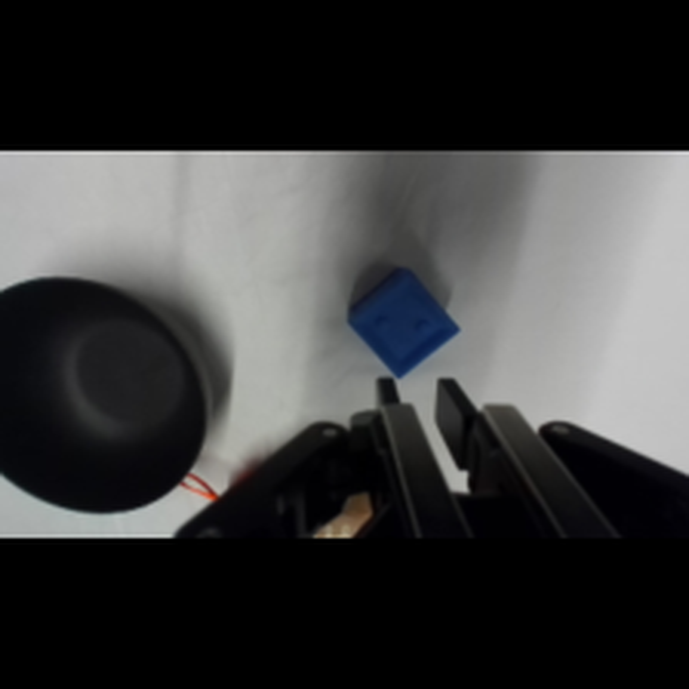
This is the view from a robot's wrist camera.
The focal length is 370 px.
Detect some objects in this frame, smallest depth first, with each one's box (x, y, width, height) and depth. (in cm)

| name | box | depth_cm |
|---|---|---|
| blue cube | [348, 268, 113, 110] | 25.0 |
| black bowl | [0, 280, 209, 234] | 32.1 |

